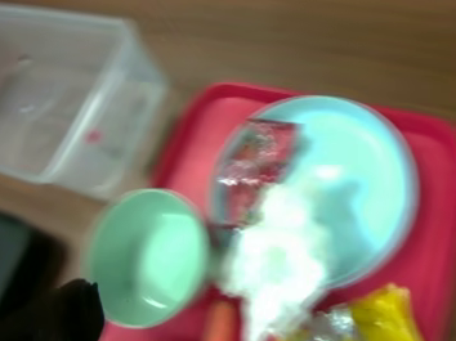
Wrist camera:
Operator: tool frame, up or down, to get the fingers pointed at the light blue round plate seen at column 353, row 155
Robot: down
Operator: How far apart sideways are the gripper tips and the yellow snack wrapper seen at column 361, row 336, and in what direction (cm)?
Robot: 6.0 centimeters to the right
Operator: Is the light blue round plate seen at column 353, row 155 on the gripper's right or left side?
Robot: right
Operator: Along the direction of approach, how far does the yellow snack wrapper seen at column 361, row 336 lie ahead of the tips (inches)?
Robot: ~6.2 inches
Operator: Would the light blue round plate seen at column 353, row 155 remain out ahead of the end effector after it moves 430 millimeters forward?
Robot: no
